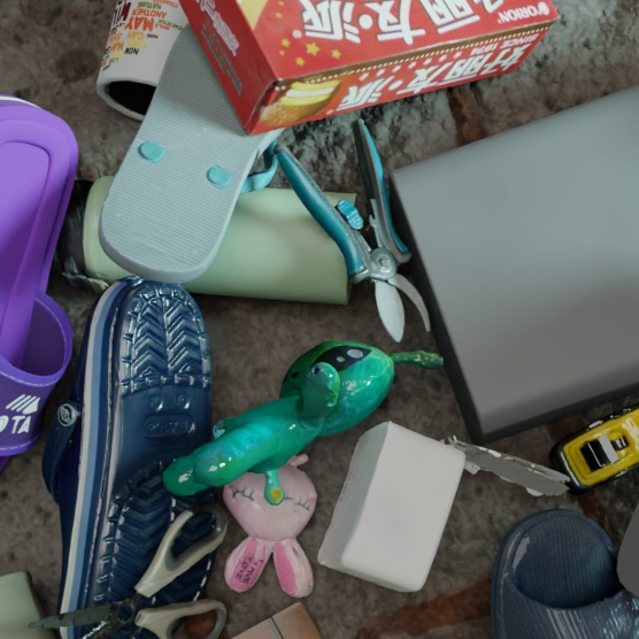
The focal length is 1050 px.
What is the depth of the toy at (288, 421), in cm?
65.9
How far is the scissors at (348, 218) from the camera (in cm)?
67.1
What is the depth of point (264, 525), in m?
0.684
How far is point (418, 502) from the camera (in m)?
0.623
